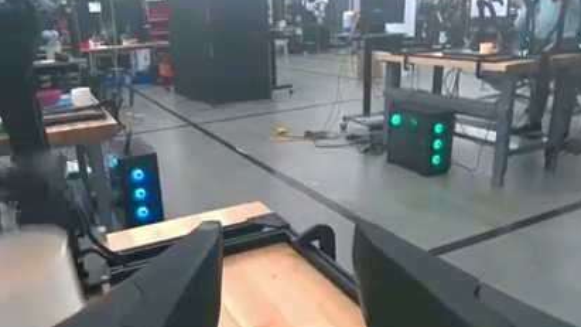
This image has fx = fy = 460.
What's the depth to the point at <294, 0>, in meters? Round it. 5.78 meters.
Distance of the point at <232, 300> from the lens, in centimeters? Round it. 66 centimeters.
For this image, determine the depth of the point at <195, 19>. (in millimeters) 5406 millimeters.
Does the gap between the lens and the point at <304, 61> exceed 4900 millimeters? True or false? True.
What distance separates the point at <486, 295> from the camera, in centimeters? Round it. 7 centimeters.
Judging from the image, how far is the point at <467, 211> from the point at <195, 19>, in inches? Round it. 150 inches.
